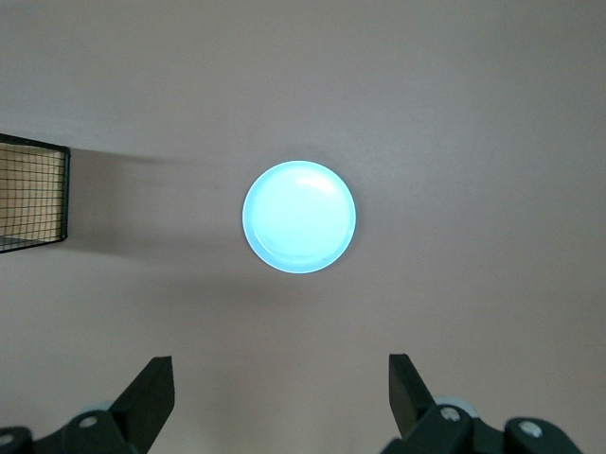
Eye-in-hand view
- For a 5 inches opening, is the plate narrow enough? True or false?
- False
- Please tell me the depth of the plate as seen from the camera. In inches, please.
- About 24.1 inches
